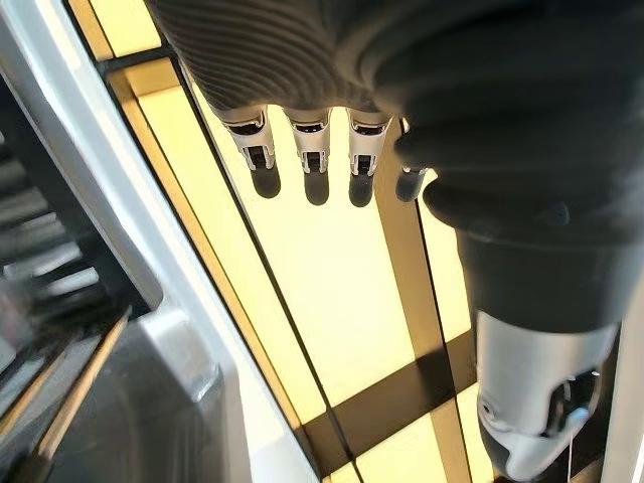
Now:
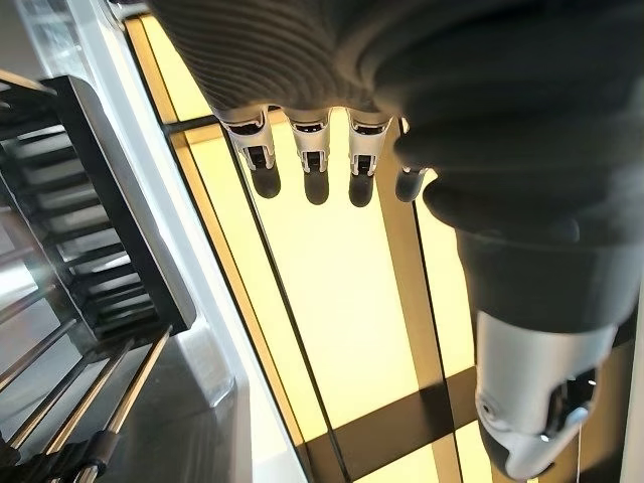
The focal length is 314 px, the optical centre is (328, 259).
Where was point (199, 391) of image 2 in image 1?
[177, 384]
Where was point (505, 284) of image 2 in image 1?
on the gripper
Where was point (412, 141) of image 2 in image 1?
on the gripper
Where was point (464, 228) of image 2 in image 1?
on the gripper
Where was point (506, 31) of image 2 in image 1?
on the gripper
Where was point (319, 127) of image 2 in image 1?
on the gripper
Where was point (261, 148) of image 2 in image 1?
on the gripper
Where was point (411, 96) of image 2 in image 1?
on the gripper
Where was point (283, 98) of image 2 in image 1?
on the gripper
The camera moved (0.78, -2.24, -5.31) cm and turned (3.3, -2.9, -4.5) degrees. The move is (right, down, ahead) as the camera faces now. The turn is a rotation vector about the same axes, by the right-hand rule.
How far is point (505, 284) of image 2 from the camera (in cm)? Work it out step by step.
Match in image 1: it moves with the camera, so can't triangulate
Depth ≈ 6.5 cm
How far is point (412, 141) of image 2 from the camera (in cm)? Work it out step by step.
Match in image 1: it moves with the camera, so can't triangulate
Depth ≈ 6.6 cm
